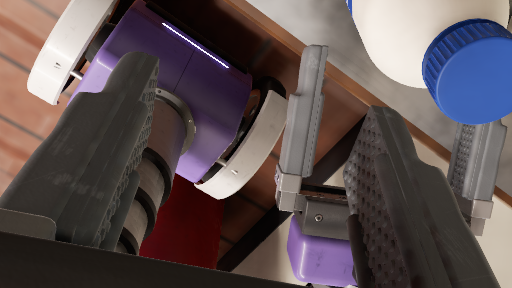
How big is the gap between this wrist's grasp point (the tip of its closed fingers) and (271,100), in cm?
99.1

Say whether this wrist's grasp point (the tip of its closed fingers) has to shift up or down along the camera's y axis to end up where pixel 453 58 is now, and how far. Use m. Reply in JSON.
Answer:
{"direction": "up", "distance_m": 0.024}

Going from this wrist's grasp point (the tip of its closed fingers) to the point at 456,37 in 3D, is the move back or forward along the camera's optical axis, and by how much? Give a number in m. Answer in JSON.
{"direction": "forward", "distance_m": 0.034}

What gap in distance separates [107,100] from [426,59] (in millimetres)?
141

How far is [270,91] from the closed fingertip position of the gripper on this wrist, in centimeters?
100.6

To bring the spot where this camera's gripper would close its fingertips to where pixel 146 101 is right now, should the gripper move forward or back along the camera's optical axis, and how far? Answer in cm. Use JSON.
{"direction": "back", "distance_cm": 2.3}

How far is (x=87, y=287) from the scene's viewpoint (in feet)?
0.198

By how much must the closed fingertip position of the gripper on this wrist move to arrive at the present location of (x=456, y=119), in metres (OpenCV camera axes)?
(0.081, -0.002, 0.042)

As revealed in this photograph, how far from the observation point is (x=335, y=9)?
375 mm

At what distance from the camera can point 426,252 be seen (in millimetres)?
97

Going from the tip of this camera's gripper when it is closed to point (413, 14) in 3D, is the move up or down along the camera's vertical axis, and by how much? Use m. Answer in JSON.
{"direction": "up", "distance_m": 0.050}

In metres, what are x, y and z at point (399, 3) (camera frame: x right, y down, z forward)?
(0.067, -0.065, 0.223)

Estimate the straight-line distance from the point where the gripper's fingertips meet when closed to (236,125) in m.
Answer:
0.943

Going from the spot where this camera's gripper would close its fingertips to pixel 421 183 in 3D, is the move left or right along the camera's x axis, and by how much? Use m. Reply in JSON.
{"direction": "right", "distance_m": 0.039}

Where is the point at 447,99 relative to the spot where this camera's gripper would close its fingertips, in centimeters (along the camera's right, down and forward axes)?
(7.5, -1.0, 3.7)

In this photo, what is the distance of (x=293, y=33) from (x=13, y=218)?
1.090 ft

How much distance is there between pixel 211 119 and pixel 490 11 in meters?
0.877

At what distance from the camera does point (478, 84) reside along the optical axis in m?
0.186

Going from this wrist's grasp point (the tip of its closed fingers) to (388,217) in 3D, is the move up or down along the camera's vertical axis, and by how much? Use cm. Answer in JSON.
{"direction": "down", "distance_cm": 2.6}

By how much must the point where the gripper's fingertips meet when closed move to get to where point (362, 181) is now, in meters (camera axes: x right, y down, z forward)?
(0.031, 0.019, -0.012)
